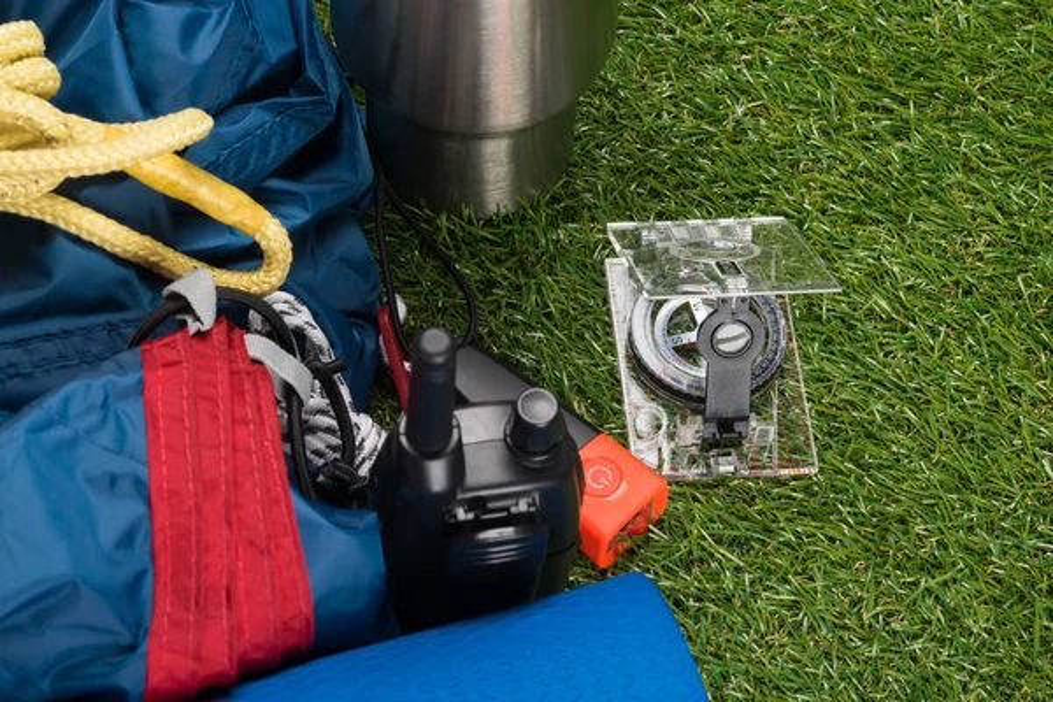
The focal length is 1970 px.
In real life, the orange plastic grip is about 0.041 metres long.
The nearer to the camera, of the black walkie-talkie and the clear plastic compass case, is the black walkie-talkie.
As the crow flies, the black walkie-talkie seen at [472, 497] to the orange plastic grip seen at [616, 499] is 0.122 metres.
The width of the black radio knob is 0.014 metres.
